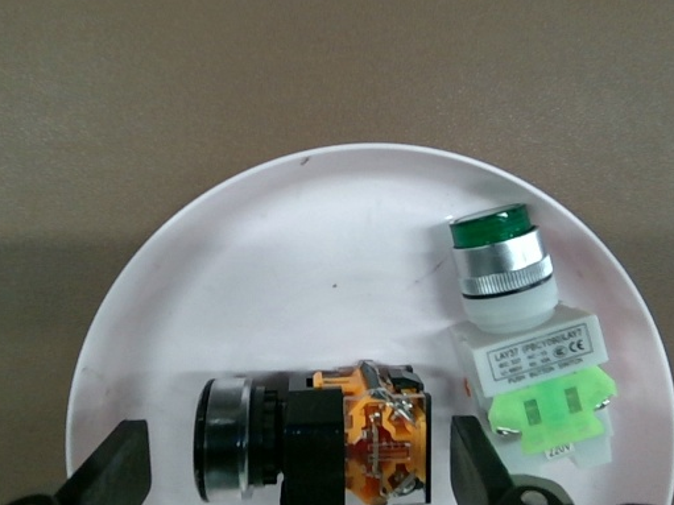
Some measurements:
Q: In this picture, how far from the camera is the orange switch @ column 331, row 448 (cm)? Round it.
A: 14 cm
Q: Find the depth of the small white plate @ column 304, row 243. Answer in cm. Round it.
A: 17 cm
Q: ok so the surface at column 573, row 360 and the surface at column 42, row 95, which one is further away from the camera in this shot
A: The surface at column 42, row 95
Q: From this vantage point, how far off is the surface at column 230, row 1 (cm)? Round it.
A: 16 cm
